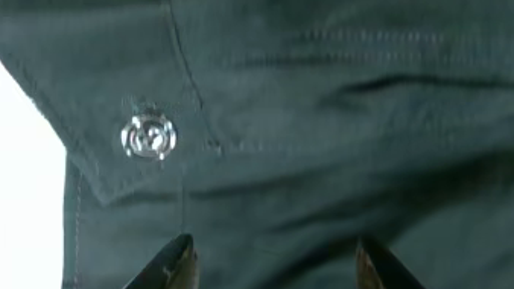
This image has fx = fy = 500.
(1) Ignore everything else; how wide is the snap at column 151, row 136, in centimeters?
Solution: 1.8 cm
(2) distance camera the black garment at column 432, row 38
Use centimeters.
Solution: 18.3 cm
